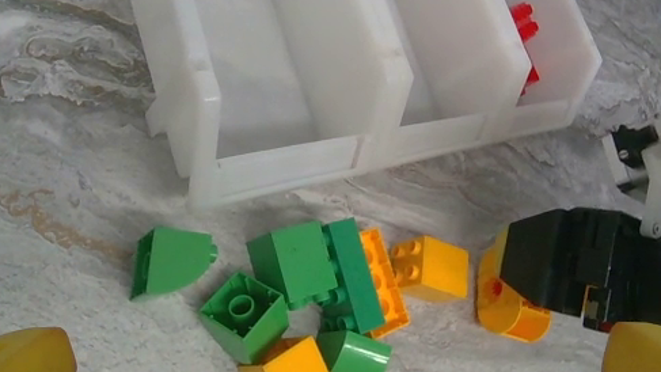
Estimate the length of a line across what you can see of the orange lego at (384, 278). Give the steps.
Real size ≈ 6.2 cm
Opposite edges: (381, 231), (389, 333)
Size in pixels = √((389 − 381)² + (333 − 231)²) = 102 px
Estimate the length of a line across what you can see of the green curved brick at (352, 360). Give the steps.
Real size ≈ 3.5 cm
Opposite edges: (330, 371), (388, 345)
Size in pixels = √((388 − 330)² + (371 − 345)²) = 64 px
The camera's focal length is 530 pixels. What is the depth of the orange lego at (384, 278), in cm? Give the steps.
Depth = focal length × real size / size in pixels = 530 × 6.2 / 102 = 32.2 cm
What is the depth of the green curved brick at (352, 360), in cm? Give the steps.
Depth = focal length × real size / size in pixels = 530 × 3.5 / 64 = 29.0 cm
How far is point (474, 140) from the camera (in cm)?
39.1
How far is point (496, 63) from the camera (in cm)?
37.9
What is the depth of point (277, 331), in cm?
27.5
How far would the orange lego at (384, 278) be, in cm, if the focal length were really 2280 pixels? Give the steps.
Depth = focal length × real size / size in pixels = 2280 × 6.2 / 102 = 138.6 cm
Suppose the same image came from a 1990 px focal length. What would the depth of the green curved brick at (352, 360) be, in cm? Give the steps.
Depth = focal length × real size / size in pixels = 1990 × 3.5 / 64 = 108.8 cm
